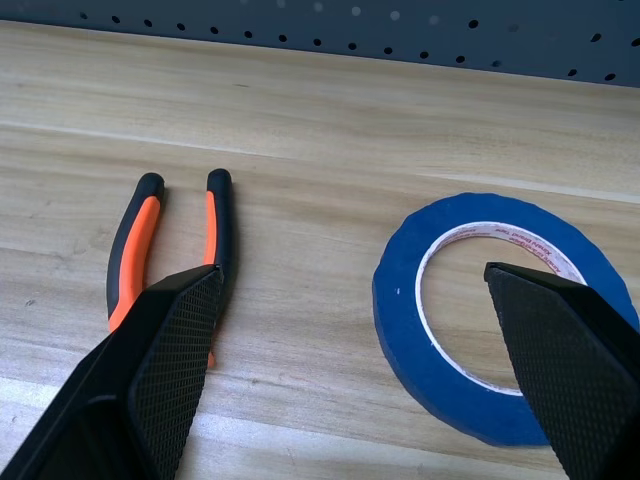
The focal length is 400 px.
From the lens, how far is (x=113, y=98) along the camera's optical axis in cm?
25.5

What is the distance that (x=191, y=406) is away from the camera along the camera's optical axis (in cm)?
7.8

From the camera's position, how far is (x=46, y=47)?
28.0cm

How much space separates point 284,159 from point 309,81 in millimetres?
73

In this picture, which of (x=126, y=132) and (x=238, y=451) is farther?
(x=126, y=132)

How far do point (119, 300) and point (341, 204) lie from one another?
119 mm

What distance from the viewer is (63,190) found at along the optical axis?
0.21 metres

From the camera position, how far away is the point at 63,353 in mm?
171

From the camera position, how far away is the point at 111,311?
0.16m

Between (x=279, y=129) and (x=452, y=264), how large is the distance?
13.1 cm

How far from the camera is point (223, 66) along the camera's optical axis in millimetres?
273

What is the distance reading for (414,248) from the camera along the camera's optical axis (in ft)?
0.63

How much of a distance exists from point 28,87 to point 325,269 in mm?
236

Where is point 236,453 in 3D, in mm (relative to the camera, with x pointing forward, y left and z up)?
(154, 30, -83)

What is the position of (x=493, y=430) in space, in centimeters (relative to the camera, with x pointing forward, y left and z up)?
(14.9, -6.8, -7.2)

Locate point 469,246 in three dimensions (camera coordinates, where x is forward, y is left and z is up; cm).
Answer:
(20.6, -8.2, -0.3)

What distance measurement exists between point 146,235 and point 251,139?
89 millimetres

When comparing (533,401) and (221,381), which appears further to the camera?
(221,381)

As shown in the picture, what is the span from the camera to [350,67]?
27.6 cm

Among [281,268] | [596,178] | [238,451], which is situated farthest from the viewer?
[596,178]

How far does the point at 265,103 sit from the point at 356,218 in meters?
0.10

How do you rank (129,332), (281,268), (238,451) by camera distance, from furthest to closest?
(281,268)
(238,451)
(129,332)

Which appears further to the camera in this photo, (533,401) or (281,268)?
(281,268)
